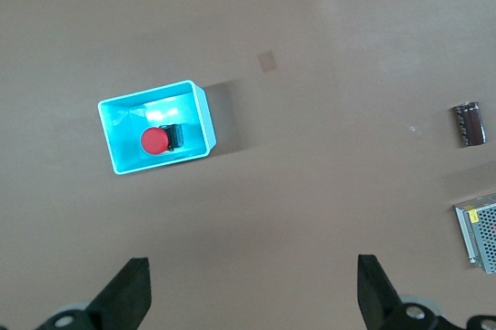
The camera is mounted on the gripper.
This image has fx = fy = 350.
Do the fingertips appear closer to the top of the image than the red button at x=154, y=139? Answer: Nope
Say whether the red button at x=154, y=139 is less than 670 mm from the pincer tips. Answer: Yep
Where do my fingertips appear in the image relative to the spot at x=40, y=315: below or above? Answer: Above
